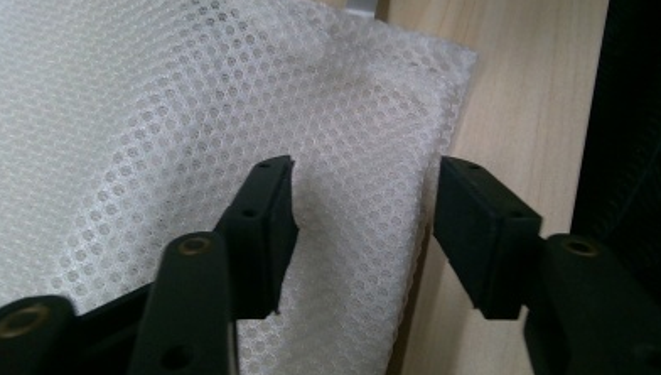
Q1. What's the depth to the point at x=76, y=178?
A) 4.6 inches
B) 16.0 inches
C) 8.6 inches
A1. A

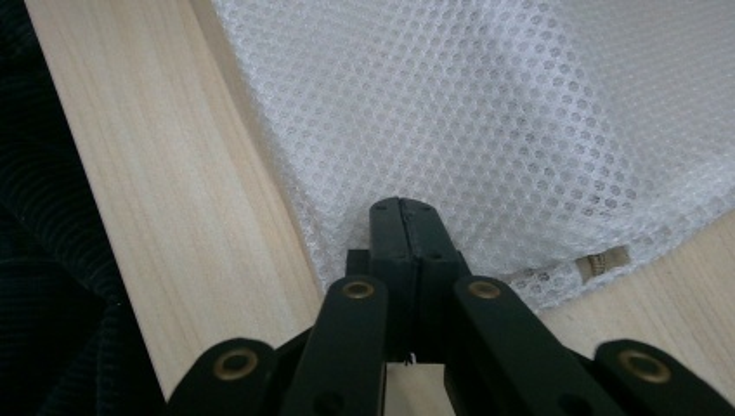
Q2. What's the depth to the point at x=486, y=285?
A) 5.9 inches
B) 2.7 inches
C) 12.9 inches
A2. B

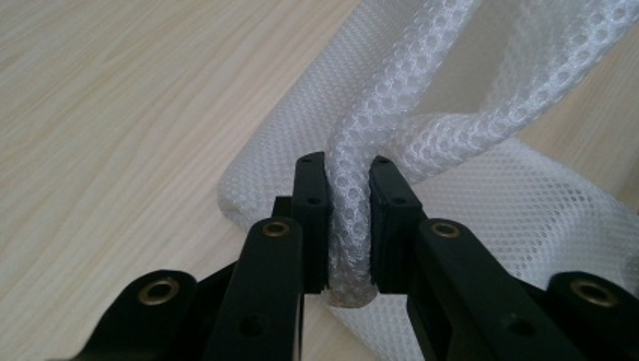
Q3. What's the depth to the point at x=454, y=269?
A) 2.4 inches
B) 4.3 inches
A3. A

